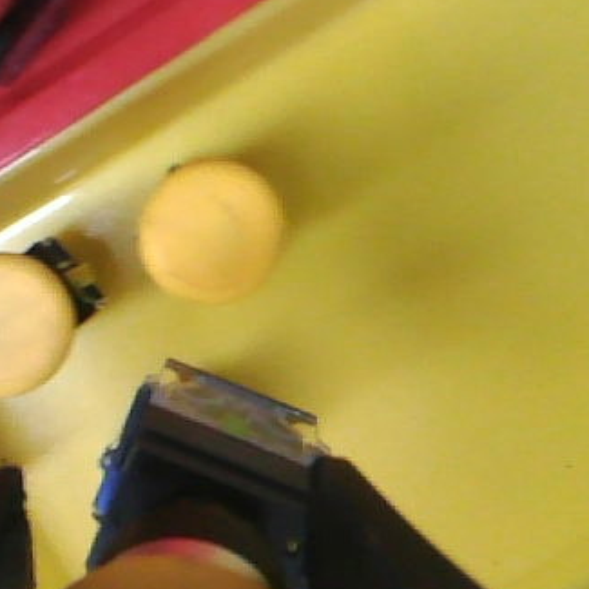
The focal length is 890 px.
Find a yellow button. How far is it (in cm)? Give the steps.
Location: (212, 220)
Endpoints: (140, 231), (283, 231)
Apparent size = 283 − 140 = 143 px
True size ≈ 3.7 cm
Depth = focal length × true size ÷ apparent size = 890 × 3.7 ÷ 143 = 23.0 cm
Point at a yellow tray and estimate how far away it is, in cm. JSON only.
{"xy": [490, 111], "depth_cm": 29.7}
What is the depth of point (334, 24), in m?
0.296
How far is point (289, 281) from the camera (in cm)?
30.3
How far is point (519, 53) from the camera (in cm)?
29.5
